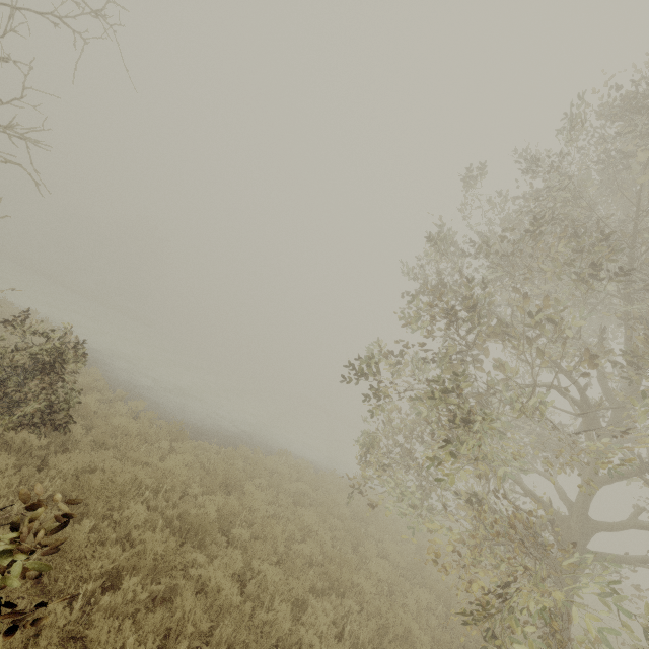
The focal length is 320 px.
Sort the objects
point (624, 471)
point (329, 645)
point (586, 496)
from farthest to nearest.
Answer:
1. point (586, 496)
2. point (624, 471)
3. point (329, 645)

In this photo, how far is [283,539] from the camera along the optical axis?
708 cm

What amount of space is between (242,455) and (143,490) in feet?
16.6

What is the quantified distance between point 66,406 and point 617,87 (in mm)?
12691

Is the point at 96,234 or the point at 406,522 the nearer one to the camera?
the point at 406,522

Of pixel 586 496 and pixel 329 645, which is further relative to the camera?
pixel 586 496

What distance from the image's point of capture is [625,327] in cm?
750

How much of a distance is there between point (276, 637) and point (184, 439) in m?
6.76

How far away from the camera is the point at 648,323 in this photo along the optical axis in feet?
16.9

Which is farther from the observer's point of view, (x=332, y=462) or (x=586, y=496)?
(x=332, y=462)

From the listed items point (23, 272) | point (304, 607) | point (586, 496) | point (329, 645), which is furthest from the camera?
point (23, 272)

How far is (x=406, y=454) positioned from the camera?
390 inches

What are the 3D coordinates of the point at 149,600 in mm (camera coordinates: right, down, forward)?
(-2485, 3925, 4609)

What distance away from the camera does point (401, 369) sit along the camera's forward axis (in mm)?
6898

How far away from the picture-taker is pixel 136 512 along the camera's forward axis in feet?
19.1

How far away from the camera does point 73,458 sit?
6234mm

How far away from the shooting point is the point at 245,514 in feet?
24.9

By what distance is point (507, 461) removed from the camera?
546 cm

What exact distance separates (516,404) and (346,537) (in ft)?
21.6

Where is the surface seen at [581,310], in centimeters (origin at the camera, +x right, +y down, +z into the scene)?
(418, -22, 528)
